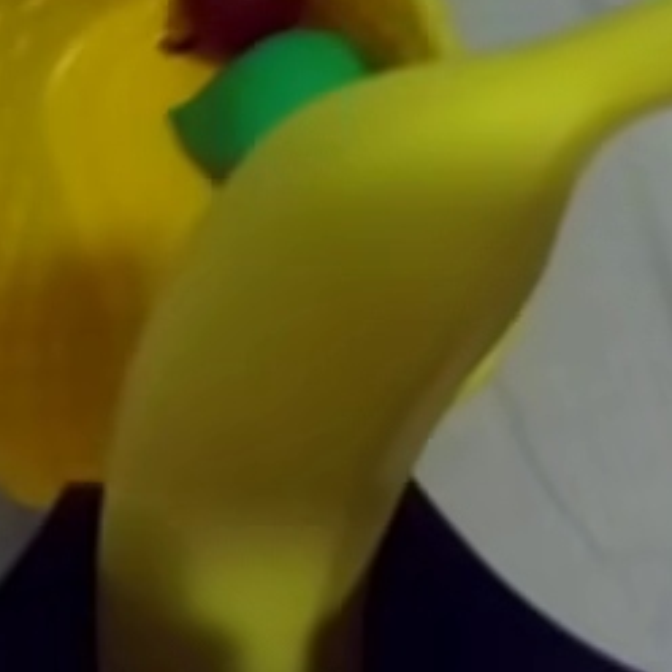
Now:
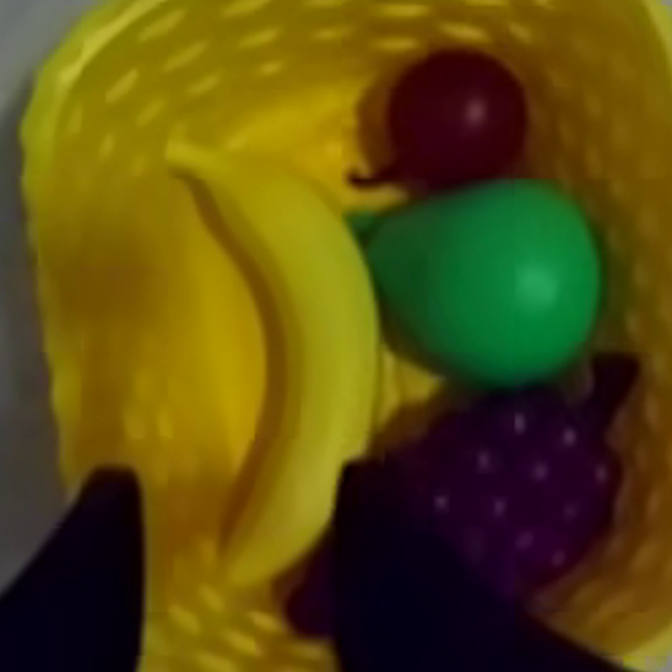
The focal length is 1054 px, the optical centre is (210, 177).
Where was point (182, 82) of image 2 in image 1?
out of view
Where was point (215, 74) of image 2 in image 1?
out of view
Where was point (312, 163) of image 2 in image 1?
[146, 51]
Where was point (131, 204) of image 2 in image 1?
out of view
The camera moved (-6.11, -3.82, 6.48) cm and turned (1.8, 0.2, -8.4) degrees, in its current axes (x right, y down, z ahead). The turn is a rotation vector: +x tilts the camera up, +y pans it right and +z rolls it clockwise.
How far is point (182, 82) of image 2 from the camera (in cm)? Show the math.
In image 1: out of view, so can't triangulate
Depth by eye ≈ 34.9 cm
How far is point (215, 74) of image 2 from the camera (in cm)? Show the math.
In image 1: out of view, so can't triangulate
Depth by eye ≈ 35.6 cm
